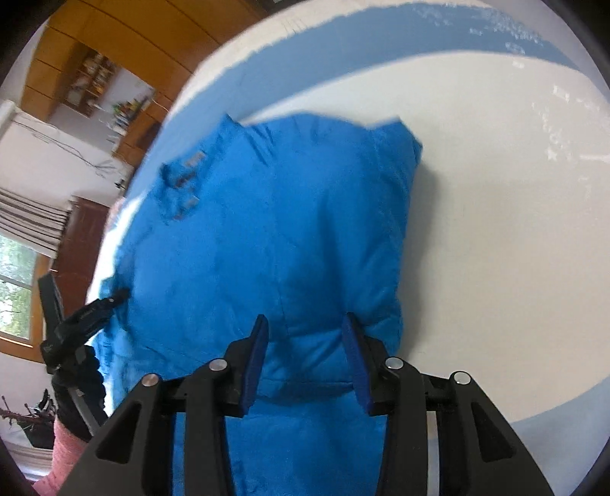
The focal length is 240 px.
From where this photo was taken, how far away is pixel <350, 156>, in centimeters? Maybe 12.9 centimeters.
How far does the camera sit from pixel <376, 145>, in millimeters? Pixel <376, 145> sits about 124 millimeters away.
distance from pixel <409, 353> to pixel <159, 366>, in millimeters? Just about 239 millimeters.
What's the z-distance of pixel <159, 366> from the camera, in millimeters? That's 199 millimeters.
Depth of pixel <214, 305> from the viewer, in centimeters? Approximately 17.3 centimeters.
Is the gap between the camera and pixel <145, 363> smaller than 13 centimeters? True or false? False
